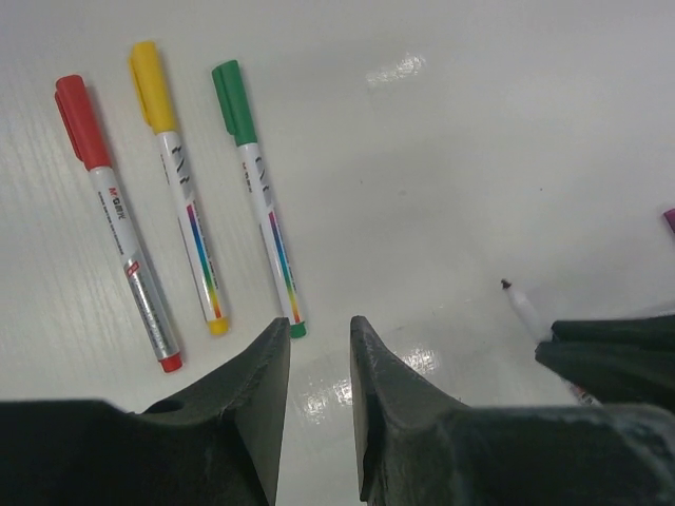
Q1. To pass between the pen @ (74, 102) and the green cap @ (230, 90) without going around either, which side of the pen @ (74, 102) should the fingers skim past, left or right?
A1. Right

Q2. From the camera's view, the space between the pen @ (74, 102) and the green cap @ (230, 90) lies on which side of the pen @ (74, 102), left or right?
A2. Right

